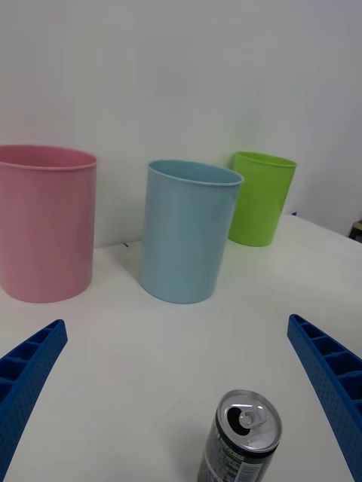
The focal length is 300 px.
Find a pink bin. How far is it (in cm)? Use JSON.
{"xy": [45, 222], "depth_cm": 43.1}
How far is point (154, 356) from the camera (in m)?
0.416
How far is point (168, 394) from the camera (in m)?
0.363
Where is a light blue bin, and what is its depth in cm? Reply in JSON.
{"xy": [188, 230], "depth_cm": 46.9}
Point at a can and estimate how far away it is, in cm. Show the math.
Pixel: (239, 443)
Edges: (210, 431), (274, 452)
Size in the image = √((274 − 210)² + (452 − 431)²) = 67 px
Actual size ≈ 5.1 cm
Distance from the camera = focal length × actual size ÷ size in the image = 300 × 5.1 ÷ 67 = 22.8 cm
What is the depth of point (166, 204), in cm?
45.9
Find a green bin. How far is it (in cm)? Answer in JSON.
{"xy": [260, 196], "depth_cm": 74.5}
